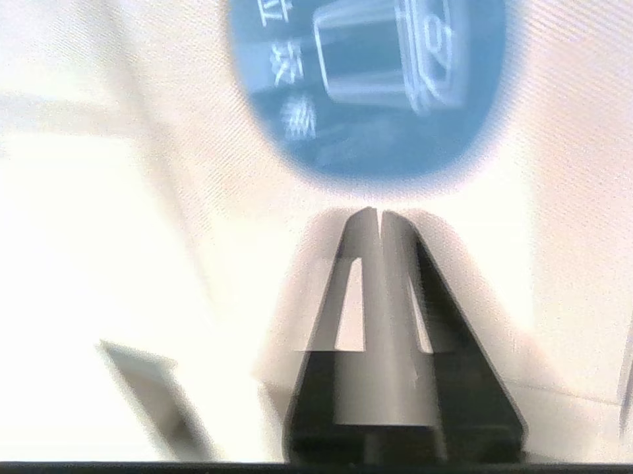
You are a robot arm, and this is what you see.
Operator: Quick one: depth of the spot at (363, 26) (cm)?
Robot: 13.9 cm
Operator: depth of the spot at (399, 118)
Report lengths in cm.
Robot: 15.0 cm
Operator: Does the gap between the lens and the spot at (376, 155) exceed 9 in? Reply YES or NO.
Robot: NO
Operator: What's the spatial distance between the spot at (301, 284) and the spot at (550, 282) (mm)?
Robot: 119 mm
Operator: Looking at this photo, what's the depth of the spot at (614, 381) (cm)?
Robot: 16.3 cm
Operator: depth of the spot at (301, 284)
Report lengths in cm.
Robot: 22.5 cm
